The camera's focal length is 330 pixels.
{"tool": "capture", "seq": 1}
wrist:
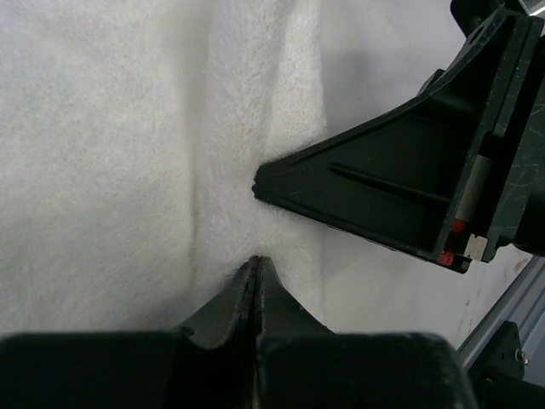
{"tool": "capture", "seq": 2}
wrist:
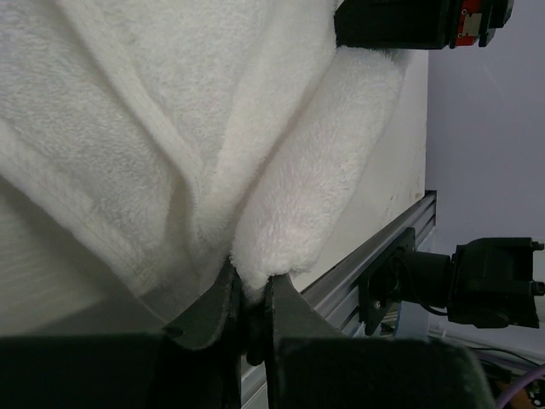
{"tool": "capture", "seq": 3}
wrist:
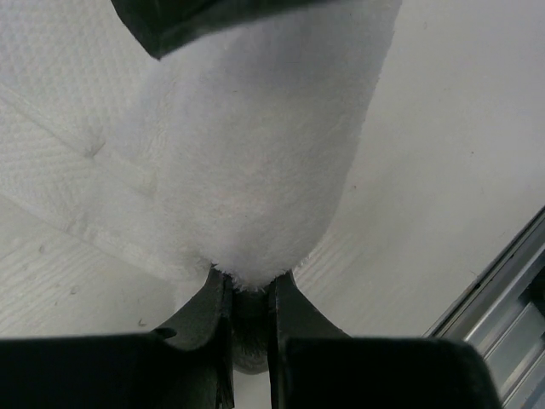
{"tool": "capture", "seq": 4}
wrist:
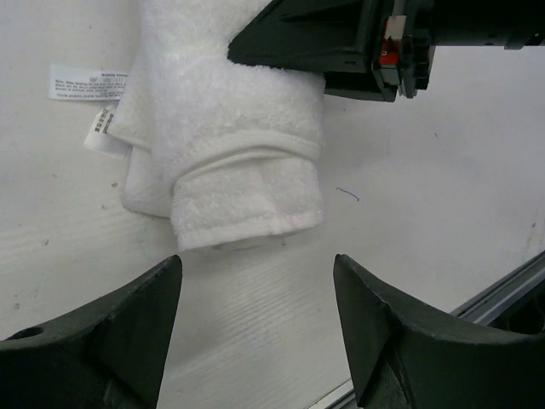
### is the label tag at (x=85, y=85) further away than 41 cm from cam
nope

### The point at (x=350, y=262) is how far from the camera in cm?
about 13.5 cm

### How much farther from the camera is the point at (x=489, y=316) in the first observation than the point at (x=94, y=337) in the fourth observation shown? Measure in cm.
28.0 cm

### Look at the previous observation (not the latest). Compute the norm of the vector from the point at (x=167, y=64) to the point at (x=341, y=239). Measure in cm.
about 12.9 cm

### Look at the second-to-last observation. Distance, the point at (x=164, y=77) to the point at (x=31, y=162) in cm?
about 7.5 cm

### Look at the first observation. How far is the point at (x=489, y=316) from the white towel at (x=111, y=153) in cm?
about 39.6 cm

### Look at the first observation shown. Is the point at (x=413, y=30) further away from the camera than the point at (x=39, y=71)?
yep

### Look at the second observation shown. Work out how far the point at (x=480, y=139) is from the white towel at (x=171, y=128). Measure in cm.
about 61.6 cm

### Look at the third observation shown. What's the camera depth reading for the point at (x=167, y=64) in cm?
about 16.2 cm

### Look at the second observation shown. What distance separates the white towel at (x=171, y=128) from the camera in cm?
about 12.4 cm

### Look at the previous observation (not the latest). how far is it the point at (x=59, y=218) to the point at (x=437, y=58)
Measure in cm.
about 23.8 cm

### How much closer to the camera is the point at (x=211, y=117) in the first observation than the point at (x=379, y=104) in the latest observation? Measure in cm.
15.5 cm

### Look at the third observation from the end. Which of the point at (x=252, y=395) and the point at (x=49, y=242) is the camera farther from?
the point at (x=252, y=395)

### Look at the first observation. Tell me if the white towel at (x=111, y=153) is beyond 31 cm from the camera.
nope

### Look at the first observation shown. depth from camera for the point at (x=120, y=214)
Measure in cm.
about 13.7 cm

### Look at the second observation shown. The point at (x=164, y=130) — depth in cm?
about 12.1 cm

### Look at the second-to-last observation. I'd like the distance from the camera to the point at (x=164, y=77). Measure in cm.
about 16.2 cm

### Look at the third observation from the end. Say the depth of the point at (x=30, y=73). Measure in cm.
about 8.8 cm

